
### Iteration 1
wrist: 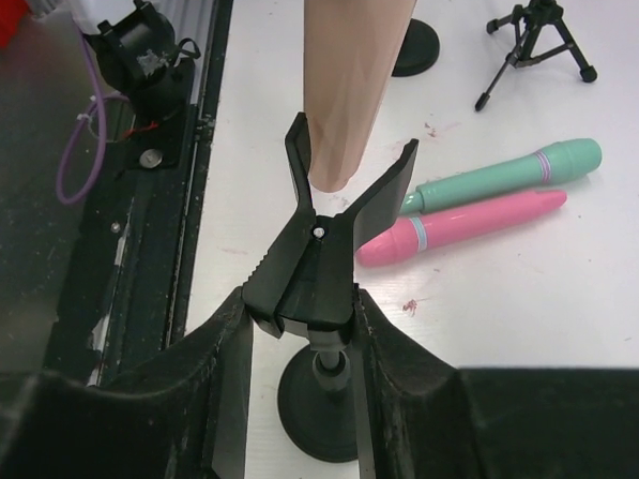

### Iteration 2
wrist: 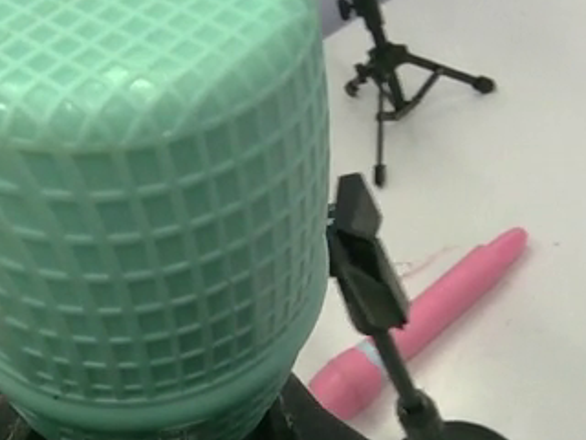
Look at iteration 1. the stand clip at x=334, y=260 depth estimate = 14.1 cm
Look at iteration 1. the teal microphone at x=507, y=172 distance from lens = 45.2 cm
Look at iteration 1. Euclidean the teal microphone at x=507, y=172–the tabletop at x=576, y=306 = 15.2 cm
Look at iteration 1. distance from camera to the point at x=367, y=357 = 9.2 cm
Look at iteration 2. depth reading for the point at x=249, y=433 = 10.7 cm
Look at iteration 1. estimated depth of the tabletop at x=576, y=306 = 41.2 cm
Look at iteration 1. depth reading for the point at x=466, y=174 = 45.8 cm
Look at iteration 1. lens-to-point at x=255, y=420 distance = 38.8 cm
